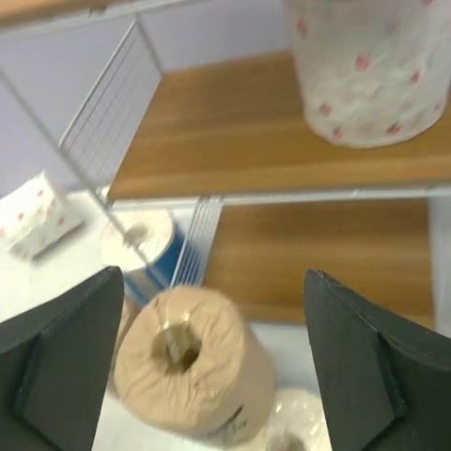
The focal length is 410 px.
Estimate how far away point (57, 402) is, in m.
0.078
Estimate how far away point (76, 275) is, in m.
0.670
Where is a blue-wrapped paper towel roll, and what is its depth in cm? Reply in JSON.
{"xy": [149, 225], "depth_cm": 53.9}
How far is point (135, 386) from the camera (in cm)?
29.0
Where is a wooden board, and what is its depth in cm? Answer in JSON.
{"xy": [360, 239], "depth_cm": 53.2}
